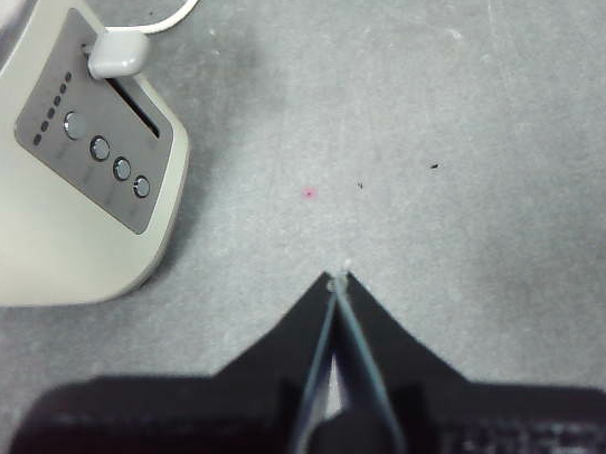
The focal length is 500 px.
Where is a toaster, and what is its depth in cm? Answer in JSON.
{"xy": [84, 147], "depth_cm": 25.9}
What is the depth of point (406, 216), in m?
0.329
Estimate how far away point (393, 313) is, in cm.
29.9
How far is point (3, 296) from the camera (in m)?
0.290
